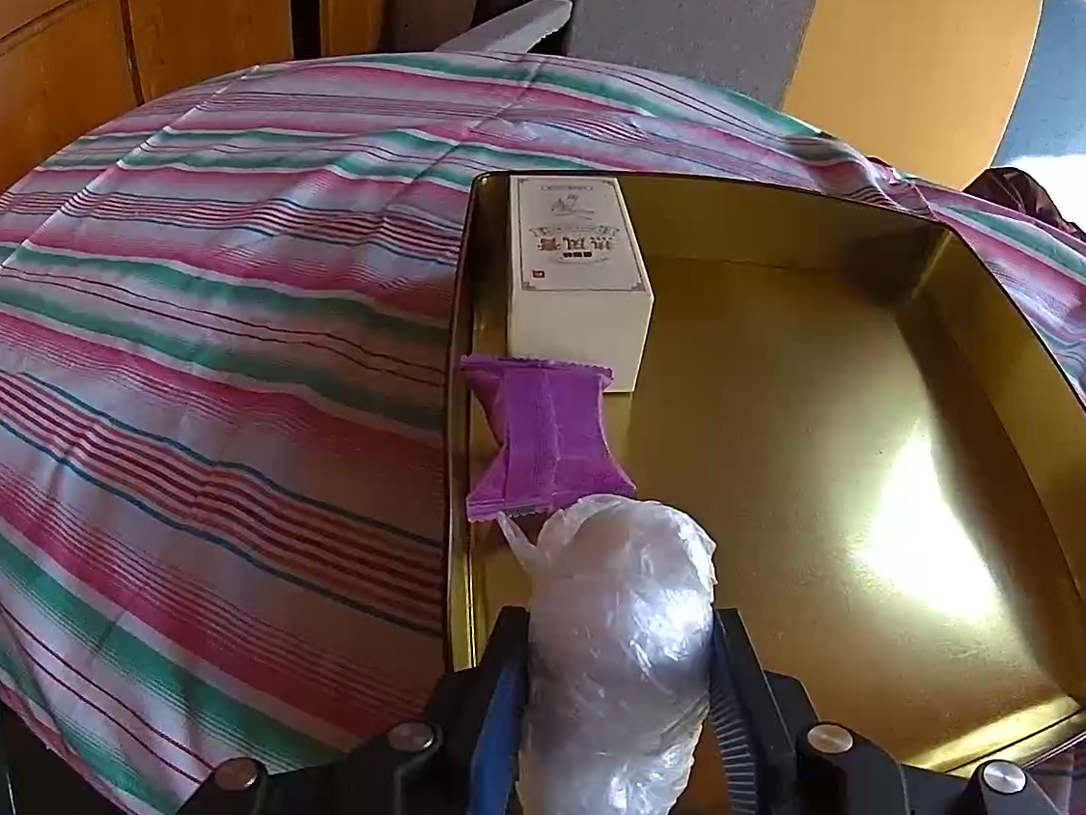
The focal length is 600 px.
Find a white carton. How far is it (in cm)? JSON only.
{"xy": [579, 291], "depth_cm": 20.5}
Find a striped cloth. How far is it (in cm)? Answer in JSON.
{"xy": [166, 382], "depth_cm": 21.7}
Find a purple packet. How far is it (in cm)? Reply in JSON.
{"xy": [552, 461], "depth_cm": 18.8}
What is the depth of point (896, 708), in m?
0.186
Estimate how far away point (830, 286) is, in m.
0.320
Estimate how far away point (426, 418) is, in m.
0.228
